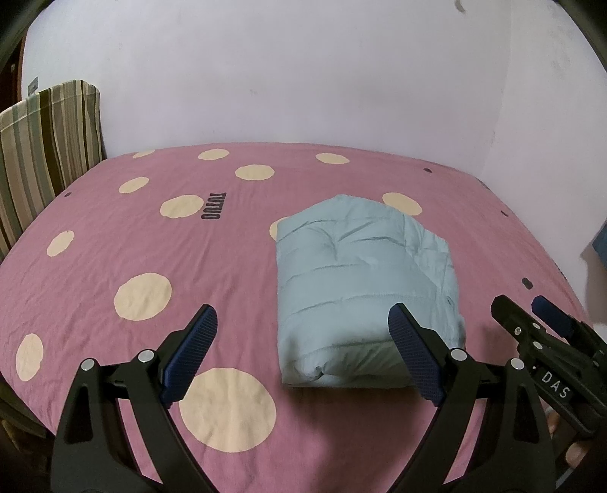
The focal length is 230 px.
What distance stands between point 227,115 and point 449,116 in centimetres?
86.3

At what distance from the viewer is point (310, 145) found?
0.789 m

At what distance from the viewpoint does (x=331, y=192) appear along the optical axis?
0.528 metres

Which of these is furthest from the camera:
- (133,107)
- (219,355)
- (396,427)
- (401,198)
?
(133,107)

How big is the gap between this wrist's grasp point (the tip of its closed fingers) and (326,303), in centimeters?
8.9

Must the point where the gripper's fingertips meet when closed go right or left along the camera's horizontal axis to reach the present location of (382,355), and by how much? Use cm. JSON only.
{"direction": "right", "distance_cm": 6.8}

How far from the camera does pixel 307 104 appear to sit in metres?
0.701

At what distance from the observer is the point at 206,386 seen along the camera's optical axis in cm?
19.3

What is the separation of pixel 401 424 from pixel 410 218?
29.2cm

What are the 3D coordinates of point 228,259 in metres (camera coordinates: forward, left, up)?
(0.341, 0.115, -0.019)

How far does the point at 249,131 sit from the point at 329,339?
802 millimetres

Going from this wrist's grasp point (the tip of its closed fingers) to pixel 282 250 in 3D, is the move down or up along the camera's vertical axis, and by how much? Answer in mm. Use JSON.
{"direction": "up", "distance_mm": 31}

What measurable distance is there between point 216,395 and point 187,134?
903 millimetres

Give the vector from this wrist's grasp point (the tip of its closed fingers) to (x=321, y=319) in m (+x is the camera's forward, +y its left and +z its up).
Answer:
(0.072, -0.017, -0.031)

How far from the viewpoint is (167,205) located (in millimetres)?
447

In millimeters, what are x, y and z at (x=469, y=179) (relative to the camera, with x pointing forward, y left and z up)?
(736, -677, 274)

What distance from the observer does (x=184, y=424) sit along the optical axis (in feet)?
0.506

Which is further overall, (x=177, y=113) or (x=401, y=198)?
(x=177, y=113)

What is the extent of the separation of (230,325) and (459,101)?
40.85 inches

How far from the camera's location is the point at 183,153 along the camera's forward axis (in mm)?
709

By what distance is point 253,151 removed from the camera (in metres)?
0.710

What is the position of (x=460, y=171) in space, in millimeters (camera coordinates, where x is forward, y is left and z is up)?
(787, -674, 322)

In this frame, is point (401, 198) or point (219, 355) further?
point (401, 198)

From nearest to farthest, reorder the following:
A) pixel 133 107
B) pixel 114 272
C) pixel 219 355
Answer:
pixel 219 355 → pixel 114 272 → pixel 133 107

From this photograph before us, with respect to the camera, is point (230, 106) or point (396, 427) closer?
point (396, 427)

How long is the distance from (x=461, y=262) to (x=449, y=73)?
0.753 m

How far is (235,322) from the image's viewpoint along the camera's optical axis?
260mm
